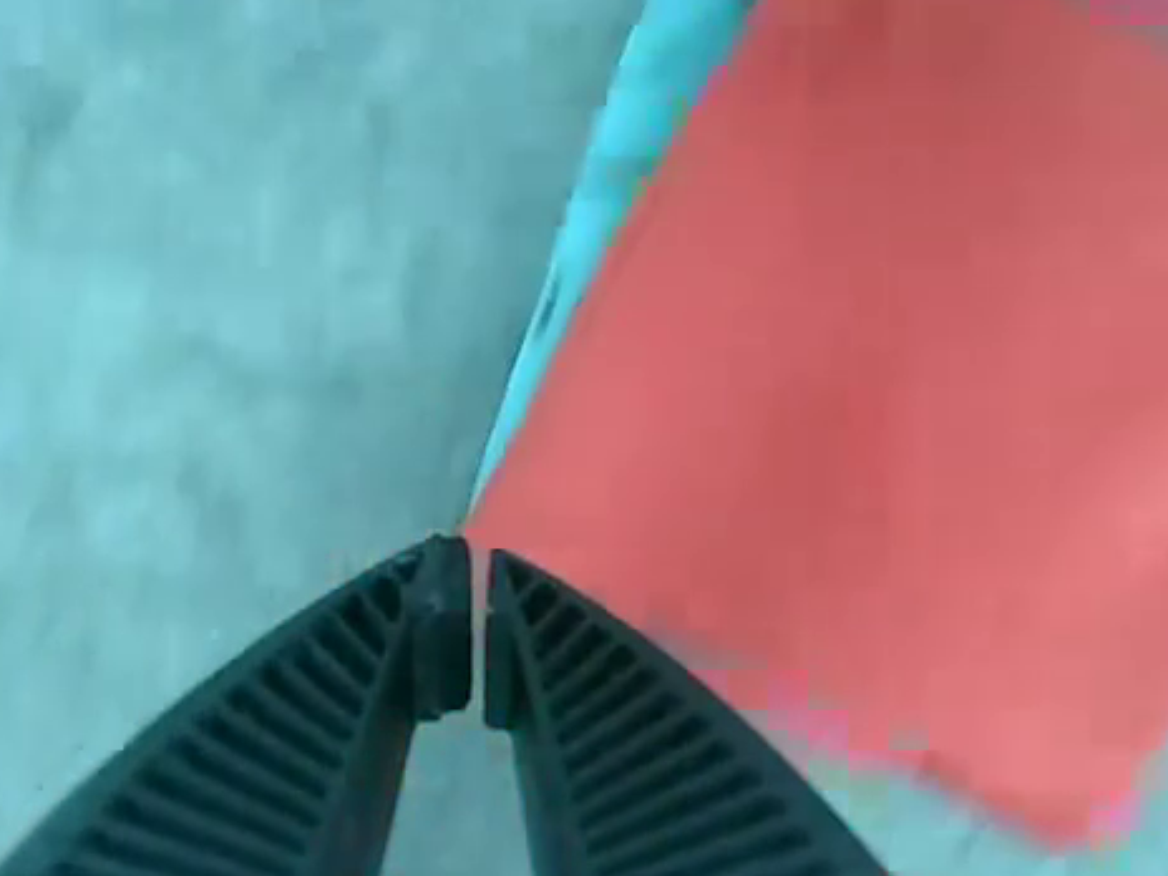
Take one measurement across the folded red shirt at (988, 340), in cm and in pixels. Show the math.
True span: about 15.7 cm
Edges: (766, 708), (1165, 49)
Apparent span = sqrt((1165 - 766)^2 + (708 - 49)^2) = 770 px
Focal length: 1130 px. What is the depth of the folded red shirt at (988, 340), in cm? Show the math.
Depth = focal length * true span / apparent span = 1130 * 15.7 / 770 = 23.0 cm
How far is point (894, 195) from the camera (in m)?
0.226
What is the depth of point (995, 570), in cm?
23.6
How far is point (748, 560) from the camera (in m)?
0.233
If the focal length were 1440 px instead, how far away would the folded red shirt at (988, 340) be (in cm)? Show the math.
Depth = focal length * true span / apparent span = 1440 * 15.7 / 770 = 29.4 cm
